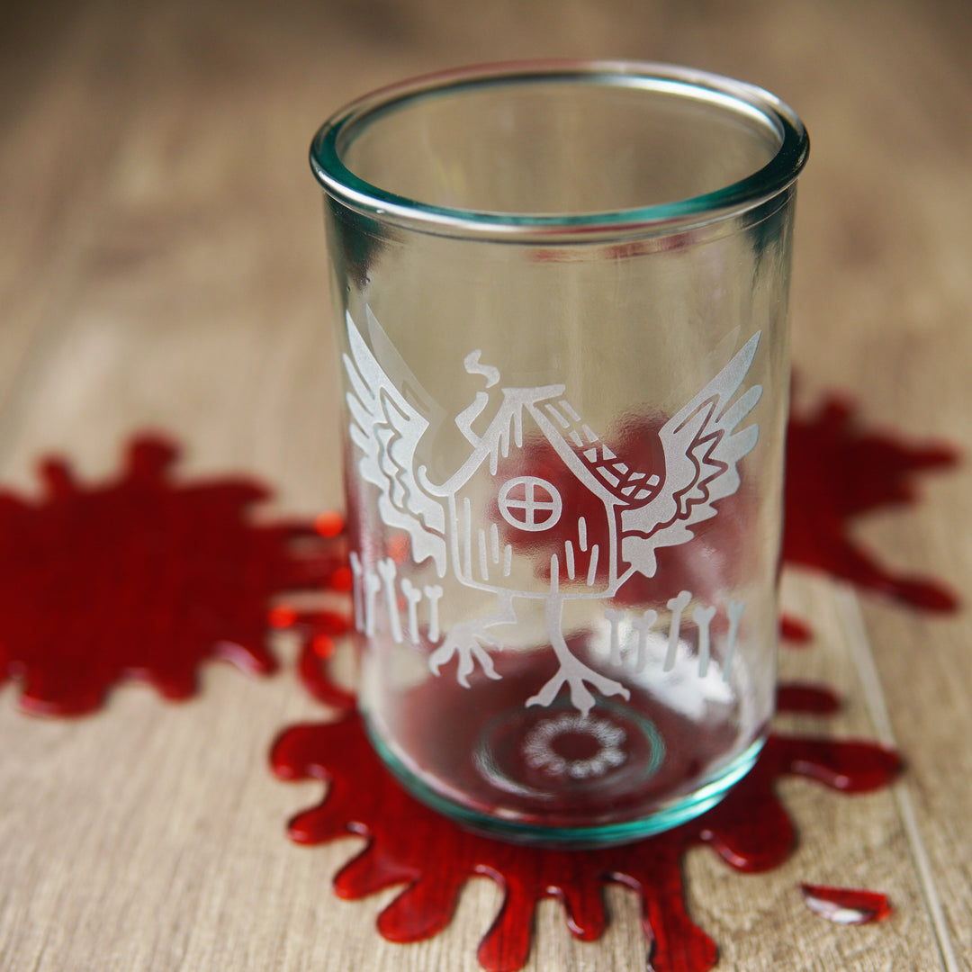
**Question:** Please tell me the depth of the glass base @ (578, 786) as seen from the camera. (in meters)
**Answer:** approx. 0.357 m

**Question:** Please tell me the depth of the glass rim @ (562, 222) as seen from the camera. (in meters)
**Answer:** approx. 0.299 m

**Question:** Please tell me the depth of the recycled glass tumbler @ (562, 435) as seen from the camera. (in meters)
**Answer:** approx. 0.323 m

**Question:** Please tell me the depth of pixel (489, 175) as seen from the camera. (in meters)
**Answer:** approx. 0.373 m

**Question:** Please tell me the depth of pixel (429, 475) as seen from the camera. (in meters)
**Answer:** approx. 0.338 m

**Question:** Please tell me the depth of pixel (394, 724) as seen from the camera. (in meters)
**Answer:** approx. 0.372 m

